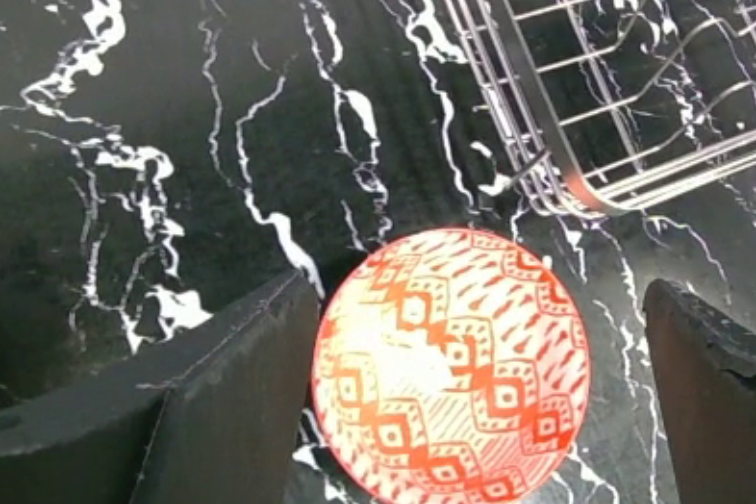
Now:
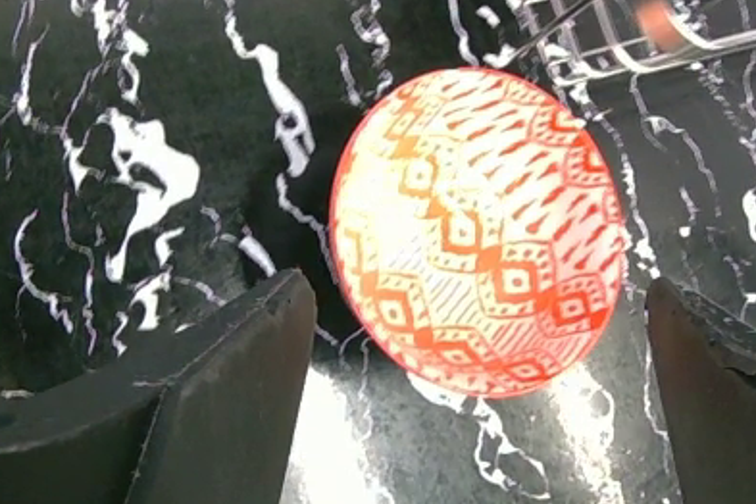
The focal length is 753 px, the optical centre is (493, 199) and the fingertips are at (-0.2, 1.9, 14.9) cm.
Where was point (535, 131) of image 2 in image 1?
[507, 269]
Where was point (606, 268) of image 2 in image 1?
[575, 390]
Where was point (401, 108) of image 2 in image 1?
[378, 269]
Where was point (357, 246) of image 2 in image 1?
[358, 380]
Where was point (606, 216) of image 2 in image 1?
[574, 342]
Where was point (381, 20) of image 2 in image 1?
[380, 173]
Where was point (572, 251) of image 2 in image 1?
[550, 371]
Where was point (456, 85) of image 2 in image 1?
[425, 243]
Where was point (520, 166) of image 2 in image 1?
[502, 295]
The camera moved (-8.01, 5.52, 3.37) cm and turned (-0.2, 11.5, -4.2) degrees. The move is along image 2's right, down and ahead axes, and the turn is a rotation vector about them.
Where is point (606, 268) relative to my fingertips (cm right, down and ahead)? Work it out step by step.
Same point in image 1: (575, 390)
Lens distortion: small
Without the rotation = (575, 390) rotated by (0.2, -11.5, 4.2) degrees = (409, 387)
Parallax in x = 409 - 606 = -197 px
Pixels from centre = 409 - 493 = -84 px
Depth = (focal length * move right - pixels from centre * move ahead) / parallax = (753 * (-8.01) - (-84) * 3.37) / (-197) = (-6031.53 - (-283.08)) / (-197) = -5748.45 / (-197) = 29.2 cm
Right of the camera = (x - centre x) * depth / focal length = (606 - 493) * 29.2 / 753 = 4.4 cm
Down from the camera = (y - centre y) * depth / focal length = (268 - 199) * 29.2 / 753 = 2.7 cm
From the fingertips = (right, down, depth) - fingertips = (4.4, 2.7, 29.2) - (-0.2, 1.9, 14.9) = (4.6, 0.8, 14.3) cm
Between the fingers? no
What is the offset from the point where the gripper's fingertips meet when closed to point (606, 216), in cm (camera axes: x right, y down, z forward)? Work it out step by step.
Same point in image 1: (574, 342)
Lens distortion: small
Without the rotation = (574, 342) rotated by (0.2, -11.5, 4.2) degrees = (412, 339)
Parallax in x = 412 - 606 = -194 px
Pixels from centre = 412 - 493 = -81 px
Depth = (focal length * move right - pixels from centre * move ahead) / parallax = (753 * (-8.01) - (-81) * 3.37) / (-194) = (-6031.53 - (-272.97)) / (-194) = -5758.56 / (-194) = 29.7 cm
Right of the camera = (x - centre x) * depth / focal length = (606 - 493) * 29.7 / 753 = 4.5 cm
Down from the camera = (y - centre y) * depth / focal length = (216 - 199) * 29.7 / 753 = 0.7 cm
From the fingertips = (right, down, depth) - fingertips = (4.5, 0.7, 29.7) - (-0.2, 1.9, 14.9) = (4.7, -1.2, 14.8) cm
Between the fingers? no
